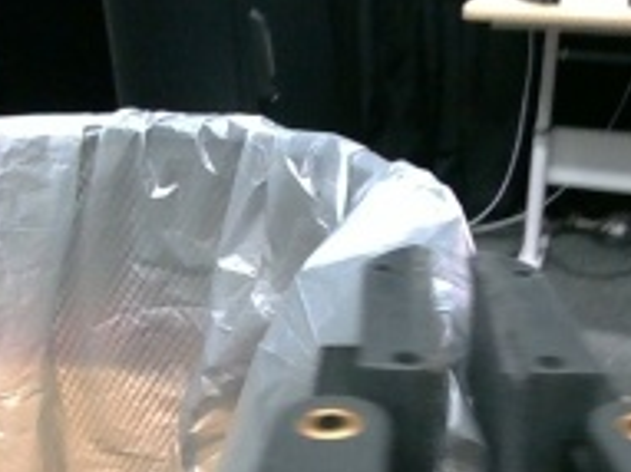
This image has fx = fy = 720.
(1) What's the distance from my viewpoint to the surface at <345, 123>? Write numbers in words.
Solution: Two hundred sixteen centimetres.
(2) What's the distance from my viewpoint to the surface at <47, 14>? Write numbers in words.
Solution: One hundred forty centimetres.
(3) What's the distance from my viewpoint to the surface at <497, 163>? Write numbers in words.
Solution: Two hundred one centimetres.
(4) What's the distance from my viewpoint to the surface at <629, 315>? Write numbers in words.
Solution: One hundred sixty-four centimetres.
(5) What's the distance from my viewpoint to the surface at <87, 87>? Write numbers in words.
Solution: One hundred forty-six centimetres.
